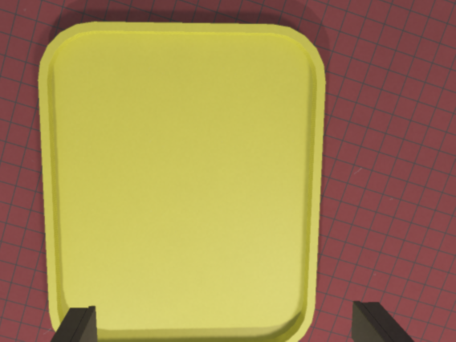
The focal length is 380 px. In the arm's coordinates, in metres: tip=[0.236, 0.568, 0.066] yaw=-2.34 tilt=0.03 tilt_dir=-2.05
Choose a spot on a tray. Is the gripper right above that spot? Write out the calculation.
Tray: pixel (183, 179)
Where the gripper would land: (200, 193)
Error right in the picture ≈ -0.012 m
Error up in the picture ≈ 0.011 m
Picture right, in the arm's axes = (cos(yaw), sin(yaw)) = (cos(-2.34), sin(-2.34)) = (-0.696, -0.718)
Picture up, in the arm's axes = (-sin(yaw), cos(yaw)) = (0.718, -0.696)
Move = error right · picture right + error up · picture up = -0.012 · (-0.696, -0.718) + 0.011 · (0.718, -0.696) = (0.016, 0.001) m
New position = tip + move = (0.236, 0.568) + (0.016, 0.001) = (0.252, 0.569) m
Distance to move = √(0.016² + 0.001²) = 0.016 m
Lined up (within 0.02 m)? 0.016 < 0.02, so yes
